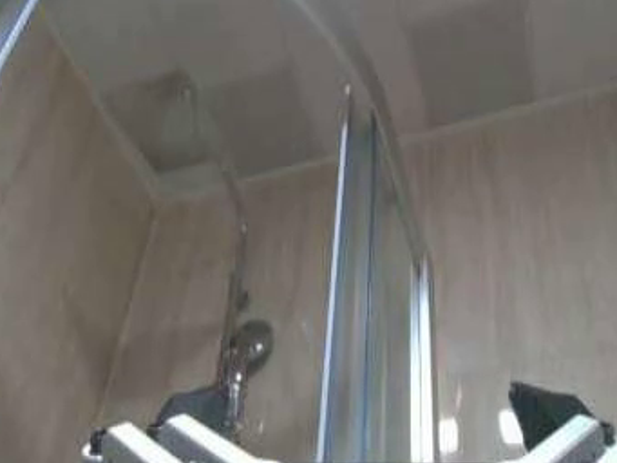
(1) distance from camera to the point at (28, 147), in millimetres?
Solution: approx. 1451 mm
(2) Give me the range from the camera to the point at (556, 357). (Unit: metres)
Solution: approx. 1.179 m
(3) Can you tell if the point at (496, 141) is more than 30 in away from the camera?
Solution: yes
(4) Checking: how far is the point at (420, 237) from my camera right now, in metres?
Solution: approx. 1.356 m
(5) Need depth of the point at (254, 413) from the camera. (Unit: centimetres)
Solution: approx. 137.9 cm
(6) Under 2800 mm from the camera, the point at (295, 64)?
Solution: yes
